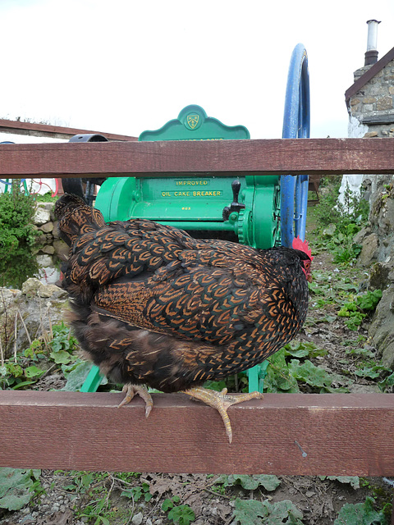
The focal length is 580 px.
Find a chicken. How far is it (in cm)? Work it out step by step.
Position in the image: (178, 303)
Edges: (62, 271), (296, 332)
Size in the image = sqrt((296 - 62)**2 + (332 - 271)**2) = 242 px
True size ~ 36.7 cm
Depth = focal length * true size / size in the image = 580 * 36.7 / 242 = 88.0 cm
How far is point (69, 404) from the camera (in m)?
0.815
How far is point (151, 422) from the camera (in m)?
0.817
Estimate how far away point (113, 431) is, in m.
0.820
